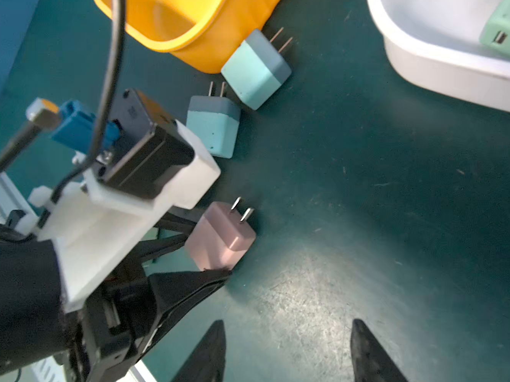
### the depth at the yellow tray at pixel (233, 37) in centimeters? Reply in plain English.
20.6 centimeters from the camera.

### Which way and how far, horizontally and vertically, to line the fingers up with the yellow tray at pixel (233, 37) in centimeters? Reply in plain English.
4.5 centimeters left and 10.2 centimeters up.

